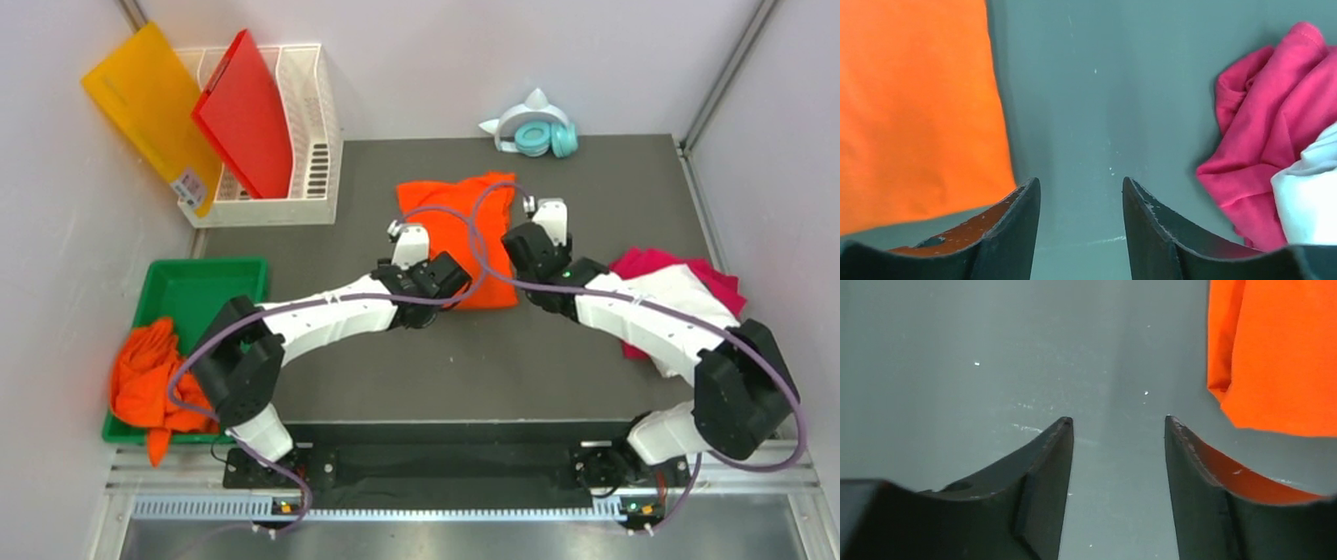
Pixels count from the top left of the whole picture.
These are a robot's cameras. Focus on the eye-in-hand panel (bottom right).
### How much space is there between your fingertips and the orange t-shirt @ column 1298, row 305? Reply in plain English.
Measured at the fingertips, my distance to the orange t-shirt @ column 1298, row 305 is 5.0 in.

